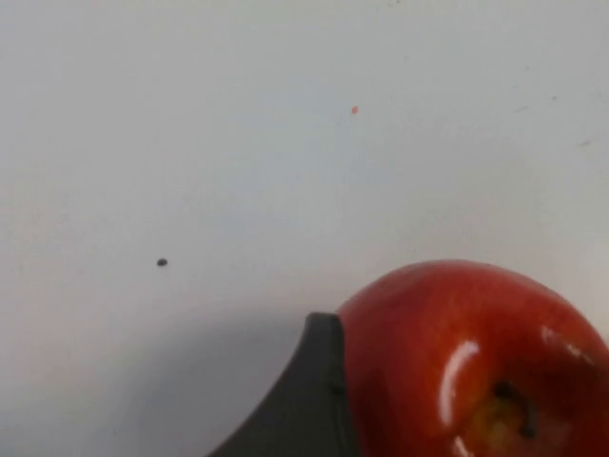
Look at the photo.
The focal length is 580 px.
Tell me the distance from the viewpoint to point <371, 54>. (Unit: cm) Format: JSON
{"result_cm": 25.1}

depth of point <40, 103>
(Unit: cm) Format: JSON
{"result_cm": 21.1}

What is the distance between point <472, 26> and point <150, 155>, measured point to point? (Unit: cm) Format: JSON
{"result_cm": 16.1}

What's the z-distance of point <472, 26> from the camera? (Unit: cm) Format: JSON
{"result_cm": 26.8}

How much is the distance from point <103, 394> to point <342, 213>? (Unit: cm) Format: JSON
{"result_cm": 10.3}

